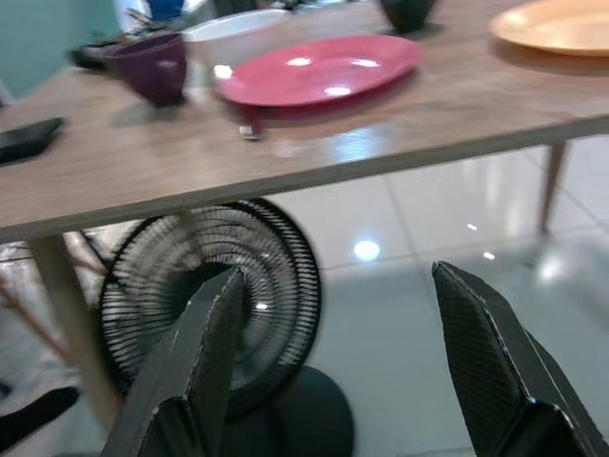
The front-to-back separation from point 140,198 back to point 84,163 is 7.4 centimeters.
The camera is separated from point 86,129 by 43.3 centimeters.
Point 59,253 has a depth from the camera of 45.2 centimeters.
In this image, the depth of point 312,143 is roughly 30.0 centimeters.
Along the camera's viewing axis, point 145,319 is 48.6 centimeters out.
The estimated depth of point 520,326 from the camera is 7.7 centimeters.
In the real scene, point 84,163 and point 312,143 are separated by 21.8 centimeters, point to point.
